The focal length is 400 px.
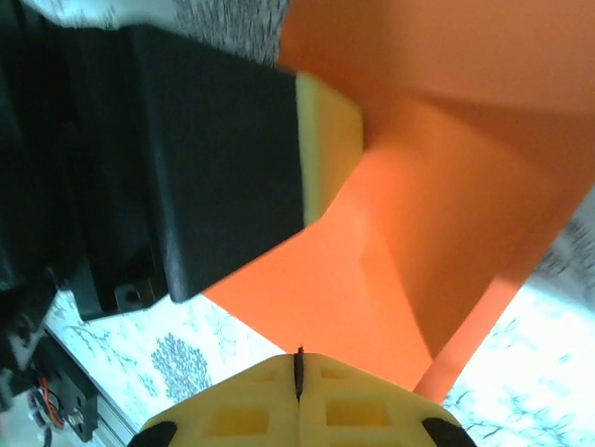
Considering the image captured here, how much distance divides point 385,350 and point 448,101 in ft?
0.28

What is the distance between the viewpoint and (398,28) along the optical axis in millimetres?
108

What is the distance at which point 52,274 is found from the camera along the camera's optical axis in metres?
0.09

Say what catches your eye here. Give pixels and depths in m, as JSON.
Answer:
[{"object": "blurred black casing", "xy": [200, 152], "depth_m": 0.082}]

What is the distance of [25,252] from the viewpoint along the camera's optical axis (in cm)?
6.2

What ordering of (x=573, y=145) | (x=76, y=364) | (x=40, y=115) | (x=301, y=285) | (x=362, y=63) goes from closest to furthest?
(x=40, y=115) → (x=573, y=145) → (x=362, y=63) → (x=301, y=285) → (x=76, y=364)

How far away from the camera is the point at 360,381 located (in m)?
0.07

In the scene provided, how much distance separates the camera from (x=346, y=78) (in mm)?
121

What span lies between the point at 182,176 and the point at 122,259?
28 millimetres

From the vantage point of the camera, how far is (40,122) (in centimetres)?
6.9

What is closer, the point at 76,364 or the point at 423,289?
the point at 423,289

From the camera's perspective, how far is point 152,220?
87 millimetres

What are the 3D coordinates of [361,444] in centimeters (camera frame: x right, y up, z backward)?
(0.9, -3.2, -5.8)

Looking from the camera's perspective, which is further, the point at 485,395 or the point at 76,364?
the point at 76,364

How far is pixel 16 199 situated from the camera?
62 mm

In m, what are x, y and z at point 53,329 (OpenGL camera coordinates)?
(-0.214, -0.093, -0.341)

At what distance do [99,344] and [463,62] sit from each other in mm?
299

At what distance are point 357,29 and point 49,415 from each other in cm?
45.3
